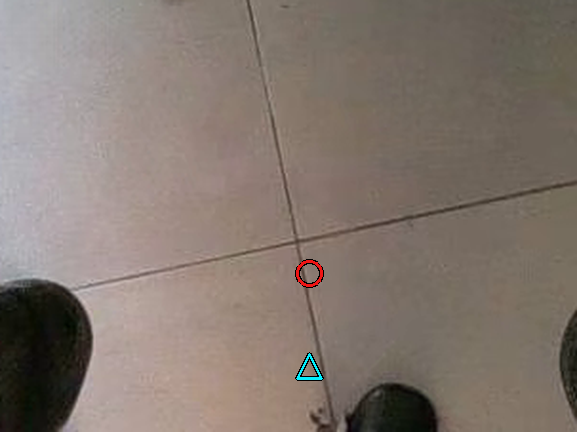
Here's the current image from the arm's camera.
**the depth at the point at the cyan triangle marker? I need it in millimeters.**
636 mm

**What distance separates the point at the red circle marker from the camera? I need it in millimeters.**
644 mm

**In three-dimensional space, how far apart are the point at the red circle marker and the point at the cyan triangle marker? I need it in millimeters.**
77 mm

